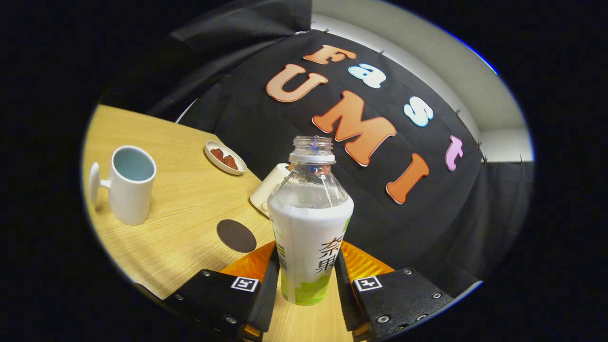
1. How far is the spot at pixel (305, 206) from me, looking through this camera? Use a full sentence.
The spot at pixel (305, 206) has a depth from the camera of 8.4 centimeters.
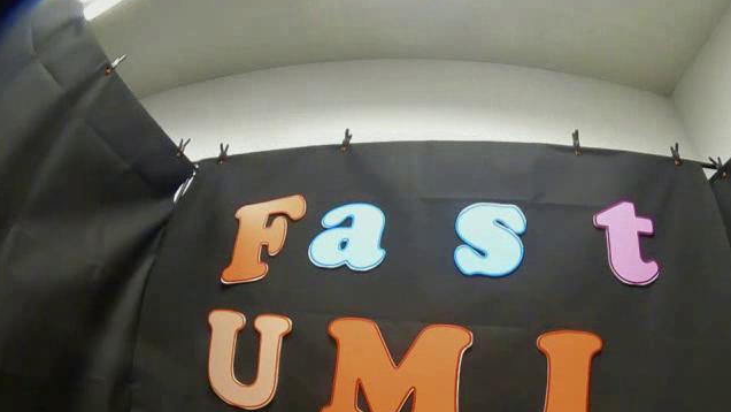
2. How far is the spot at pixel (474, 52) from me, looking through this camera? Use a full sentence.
The spot at pixel (474, 52) has a depth from the camera of 231.6 centimeters.
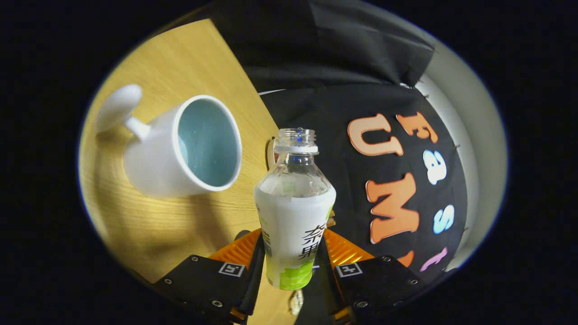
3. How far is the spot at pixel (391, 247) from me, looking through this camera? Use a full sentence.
The spot at pixel (391, 247) has a depth from the camera of 47.7 centimeters.
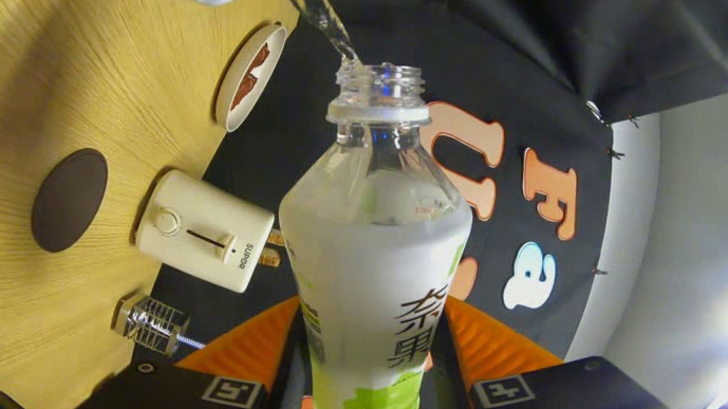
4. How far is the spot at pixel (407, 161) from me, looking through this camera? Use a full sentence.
The spot at pixel (407, 161) has a depth from the camera of 9.4 centimeters.
